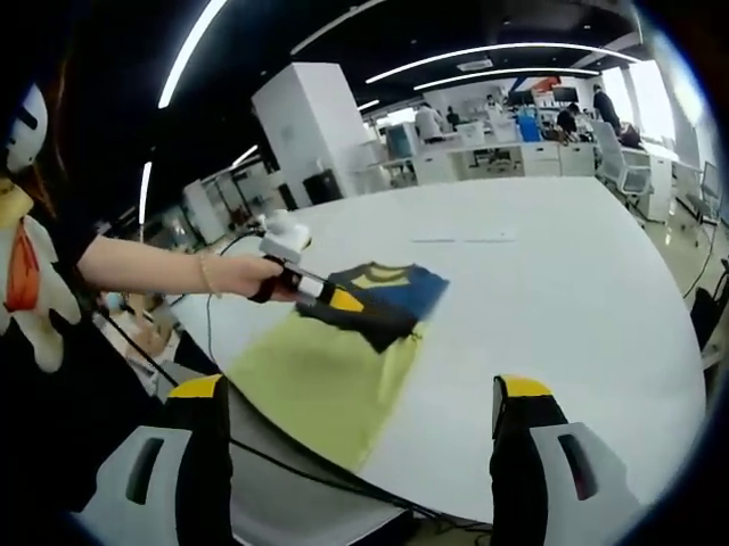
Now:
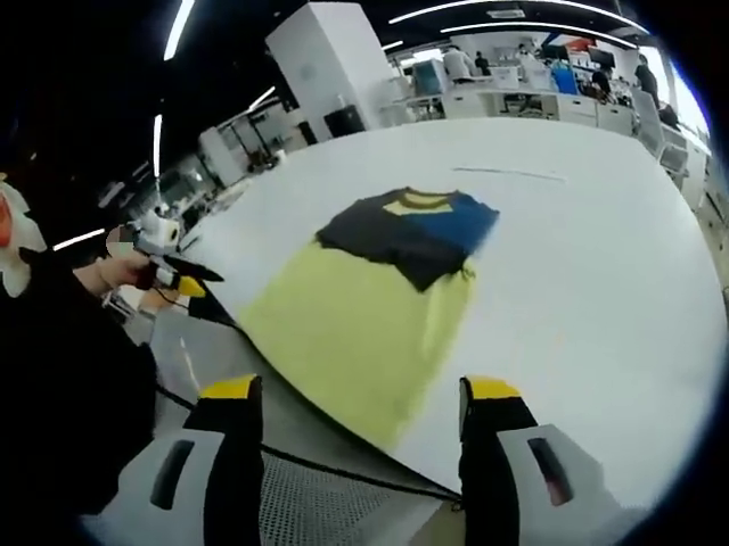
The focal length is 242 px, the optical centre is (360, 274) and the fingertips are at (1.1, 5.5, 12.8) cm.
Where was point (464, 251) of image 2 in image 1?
[414, 318]
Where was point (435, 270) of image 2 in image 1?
[391, 335]
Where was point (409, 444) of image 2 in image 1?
[372, 466]
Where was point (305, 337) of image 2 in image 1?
[286, 390]
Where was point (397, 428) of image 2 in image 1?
[360, 455]
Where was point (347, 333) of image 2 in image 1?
[321, 387]
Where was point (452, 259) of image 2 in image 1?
[405, 326]
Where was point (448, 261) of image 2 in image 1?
[401, 327]
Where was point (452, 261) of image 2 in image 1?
[405, 326]
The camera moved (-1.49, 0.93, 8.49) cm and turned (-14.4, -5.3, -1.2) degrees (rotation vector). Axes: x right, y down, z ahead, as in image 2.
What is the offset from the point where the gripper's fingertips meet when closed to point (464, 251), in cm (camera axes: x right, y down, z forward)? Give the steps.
Same point in image 1: (414, 318)
Lens distortion: too large to triangulate
Estimated depth ≈ 31.6 cm
Right of the camera ≈ 14.5 cm
Down from the camera ≈ -3.1 cm
From the fingertips = (right, down, depth) - fingertips = (14.5, -3.1, 31.6) - (1.1, 5.5, 12.8) = (13.4, -8.6, 18.8) cm
Between the fingers? no
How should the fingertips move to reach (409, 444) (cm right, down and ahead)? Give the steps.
Same point in image 1: (372, 466)
Lens distortion: too large to triangulate
Estimated depth ≈ 18.4 cm
Right of the camera ≈ 4.7 cm
Down from the camera ≈ 16.2 cm
From the fingertips = (right, down, depth) - fingertips = (4.7, 16.2, 18.4) - (1.1, 5.5, 12.8) = (3.6, 10.7, 5.6) cm
Between the fingers? no
